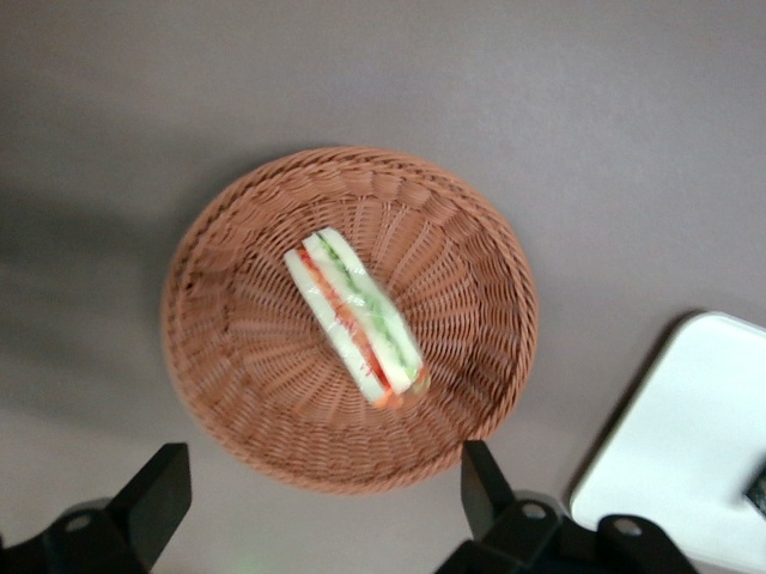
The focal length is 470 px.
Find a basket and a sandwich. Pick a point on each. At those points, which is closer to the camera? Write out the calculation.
Basket: pixel (241, 360), depth ≈ 41.1 cm
Sandwich: pixel (356, 316), depth ≈ 31.7 cm
Comparison: 31.7 < 41.1
Closer: sandwich
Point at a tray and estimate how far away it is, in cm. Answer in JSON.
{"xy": [682, 455], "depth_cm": 48.5}
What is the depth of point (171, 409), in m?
0.435
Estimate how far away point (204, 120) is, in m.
0.352
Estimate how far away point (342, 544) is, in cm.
50.3
